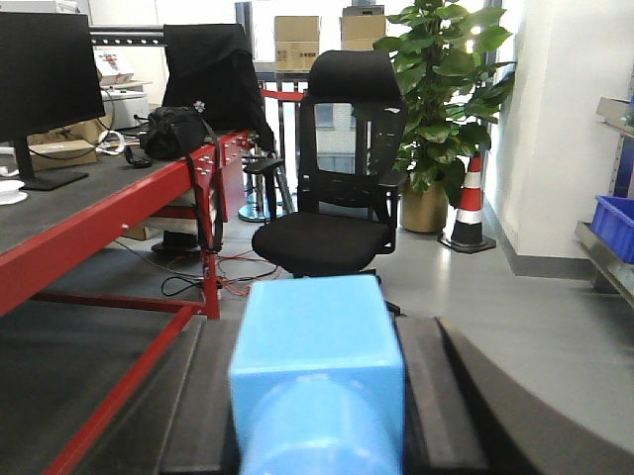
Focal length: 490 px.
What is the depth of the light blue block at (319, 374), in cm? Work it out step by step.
Real size: about 2.9 cm
Endpoints: (230, 374), (404, 374)
Size in pixels = 404 - 230 = 174 px
Distance = focal length * real size / size in pixels = 490 * 2.9 / 174 = 8.2 cm
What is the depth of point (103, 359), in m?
1.793
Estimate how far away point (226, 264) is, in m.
2.493
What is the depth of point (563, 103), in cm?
201.4
